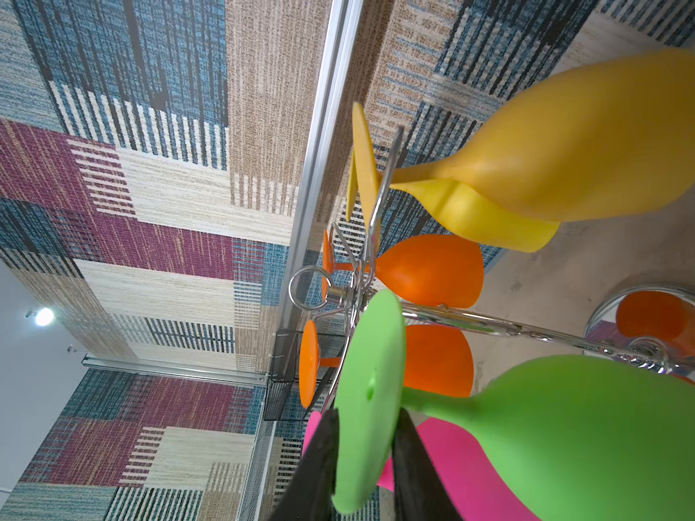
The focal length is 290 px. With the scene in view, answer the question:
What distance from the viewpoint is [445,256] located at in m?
0.303

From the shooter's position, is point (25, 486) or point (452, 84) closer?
point (452, 84)

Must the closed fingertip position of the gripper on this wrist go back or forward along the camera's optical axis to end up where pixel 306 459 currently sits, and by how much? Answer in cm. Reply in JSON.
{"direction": "back", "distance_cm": 2.3}

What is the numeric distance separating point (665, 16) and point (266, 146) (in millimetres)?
509

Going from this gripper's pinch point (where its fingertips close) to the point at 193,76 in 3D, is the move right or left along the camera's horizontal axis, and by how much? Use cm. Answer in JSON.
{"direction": "left", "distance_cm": 19.9}

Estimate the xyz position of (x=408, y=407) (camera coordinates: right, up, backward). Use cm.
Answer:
(2.4, -5.4, -11.5)

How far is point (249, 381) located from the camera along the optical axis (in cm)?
103.2

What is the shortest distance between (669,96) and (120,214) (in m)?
0.677

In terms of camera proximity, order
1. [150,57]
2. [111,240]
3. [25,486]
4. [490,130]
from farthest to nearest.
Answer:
[25,486]
[111,240]
[150,57]
[490,130]

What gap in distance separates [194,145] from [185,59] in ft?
0.353

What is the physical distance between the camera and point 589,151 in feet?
0.443

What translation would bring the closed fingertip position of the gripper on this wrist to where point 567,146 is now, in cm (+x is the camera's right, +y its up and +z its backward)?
(10.1, 10.2, -4.1)

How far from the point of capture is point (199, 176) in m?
0.482

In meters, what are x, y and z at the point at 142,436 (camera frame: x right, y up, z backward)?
(-0.590, -0.475, -0.892)

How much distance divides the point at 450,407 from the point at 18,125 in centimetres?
61.8

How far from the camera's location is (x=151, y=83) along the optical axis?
385 mm

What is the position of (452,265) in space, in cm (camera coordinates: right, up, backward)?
(11.0, -0.4, -29.8)

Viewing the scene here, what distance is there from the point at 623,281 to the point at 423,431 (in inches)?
11.90

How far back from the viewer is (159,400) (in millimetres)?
956

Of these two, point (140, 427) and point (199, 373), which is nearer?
point (140, 427)

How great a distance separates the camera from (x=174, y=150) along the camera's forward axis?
44.9 centimetres

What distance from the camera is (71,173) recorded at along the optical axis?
0.477 metres

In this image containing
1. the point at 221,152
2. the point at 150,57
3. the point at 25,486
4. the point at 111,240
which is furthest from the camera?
the point at 25,486

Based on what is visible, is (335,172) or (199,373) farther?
(199,373)

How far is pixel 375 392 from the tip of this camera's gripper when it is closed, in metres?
0.010

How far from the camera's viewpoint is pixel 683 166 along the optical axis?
0.132 metres

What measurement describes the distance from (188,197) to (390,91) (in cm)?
36.5
